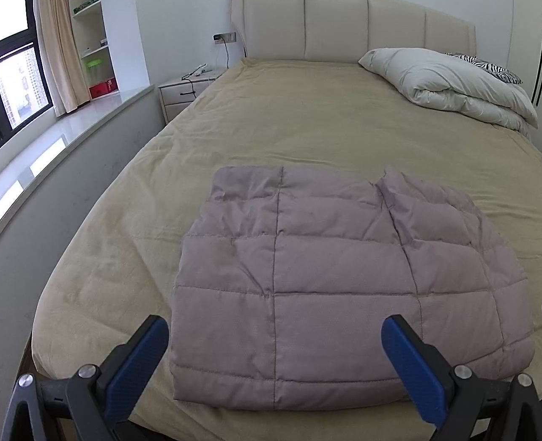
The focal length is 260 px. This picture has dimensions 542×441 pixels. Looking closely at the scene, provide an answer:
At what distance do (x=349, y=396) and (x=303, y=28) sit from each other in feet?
6.026

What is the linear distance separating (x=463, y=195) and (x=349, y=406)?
363mm

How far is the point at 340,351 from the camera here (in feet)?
0.633

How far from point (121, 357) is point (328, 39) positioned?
6.028ft

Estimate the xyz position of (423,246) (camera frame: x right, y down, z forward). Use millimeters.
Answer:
(169, 26, 250)

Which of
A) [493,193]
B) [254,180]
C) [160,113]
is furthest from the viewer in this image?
[160,113]

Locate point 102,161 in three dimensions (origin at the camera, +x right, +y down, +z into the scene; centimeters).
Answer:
(-91.2, -33.7, 117.7)

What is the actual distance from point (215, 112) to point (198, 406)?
31.17 inches

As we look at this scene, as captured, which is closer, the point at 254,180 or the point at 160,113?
the point at 254,180

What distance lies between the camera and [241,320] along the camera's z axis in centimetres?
21.7

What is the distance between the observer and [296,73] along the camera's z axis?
4.017ft

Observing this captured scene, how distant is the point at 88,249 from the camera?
36.2cm

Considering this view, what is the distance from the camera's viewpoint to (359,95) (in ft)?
3.019

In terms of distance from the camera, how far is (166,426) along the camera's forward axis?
18.7cm

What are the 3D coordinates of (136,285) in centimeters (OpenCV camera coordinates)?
(-18.4, 8.5, 31.2)

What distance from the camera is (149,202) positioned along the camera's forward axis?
1.457ft

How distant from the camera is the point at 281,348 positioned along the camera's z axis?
0.199m

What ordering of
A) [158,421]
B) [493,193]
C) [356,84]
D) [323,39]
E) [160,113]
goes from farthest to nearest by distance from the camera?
[160,113], [323,39], [356,84], [493,193], [158,421]

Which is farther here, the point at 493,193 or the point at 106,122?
the point at 106,122

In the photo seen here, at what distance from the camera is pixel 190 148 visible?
0.590m

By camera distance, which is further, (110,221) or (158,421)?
(110,221)

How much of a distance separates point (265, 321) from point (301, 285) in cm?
4.8

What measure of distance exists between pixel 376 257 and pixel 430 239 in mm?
79
